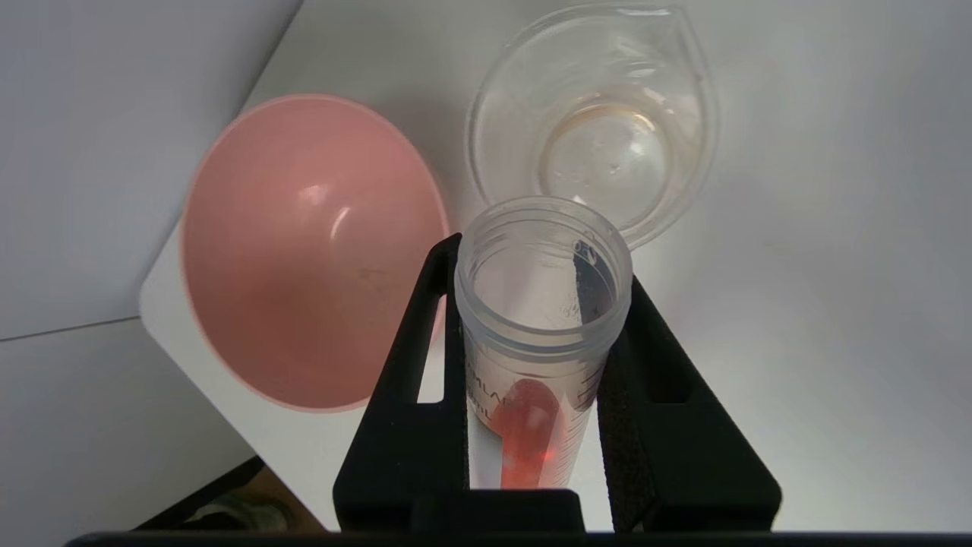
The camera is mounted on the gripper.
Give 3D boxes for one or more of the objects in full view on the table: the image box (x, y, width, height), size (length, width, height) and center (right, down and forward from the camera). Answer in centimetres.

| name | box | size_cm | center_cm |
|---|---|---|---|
| pink bowl | [182, 95, 266, 316] | [14.6, 11.0, 7.2] | [-9.2, -1.5, 27.1] |

